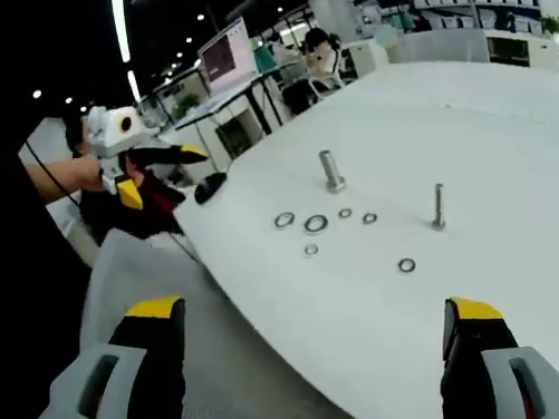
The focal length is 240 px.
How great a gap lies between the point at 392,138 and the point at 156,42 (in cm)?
462.9

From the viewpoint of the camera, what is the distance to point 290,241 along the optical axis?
318 mm

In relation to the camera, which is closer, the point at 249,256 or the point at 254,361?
the point at 254,361

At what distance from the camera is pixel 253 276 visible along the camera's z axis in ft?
0.97

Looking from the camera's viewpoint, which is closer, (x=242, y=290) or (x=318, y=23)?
(x=242, y=290)

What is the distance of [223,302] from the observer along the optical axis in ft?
0.97

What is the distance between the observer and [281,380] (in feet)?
0.60

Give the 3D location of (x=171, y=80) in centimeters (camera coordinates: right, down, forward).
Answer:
(-199.6, -225.7, 347.9)

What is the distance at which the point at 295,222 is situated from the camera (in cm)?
34.4

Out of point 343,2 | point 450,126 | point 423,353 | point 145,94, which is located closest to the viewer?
point 423,353

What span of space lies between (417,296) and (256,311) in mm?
174

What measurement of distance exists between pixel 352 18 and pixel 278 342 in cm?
452.6

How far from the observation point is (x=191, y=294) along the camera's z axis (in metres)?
0.31

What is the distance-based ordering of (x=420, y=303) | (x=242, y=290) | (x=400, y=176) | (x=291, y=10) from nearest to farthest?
(x=420, y=303), (x=242, y=290), (x=400, y=176), (x=291, y=10)

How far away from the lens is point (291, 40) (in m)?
3.40

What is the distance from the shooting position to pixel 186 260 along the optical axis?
0.37 m

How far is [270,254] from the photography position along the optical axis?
31.6 cm

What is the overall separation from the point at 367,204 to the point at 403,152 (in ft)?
0.46

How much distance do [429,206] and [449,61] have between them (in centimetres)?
95.6

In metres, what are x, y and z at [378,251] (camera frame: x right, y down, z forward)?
(0.109, 0.047, 0.243)

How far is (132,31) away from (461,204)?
16.001ft

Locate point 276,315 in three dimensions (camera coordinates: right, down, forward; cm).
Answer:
(-0.5, 11.5, 23.9)

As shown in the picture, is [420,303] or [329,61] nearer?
[420,303]
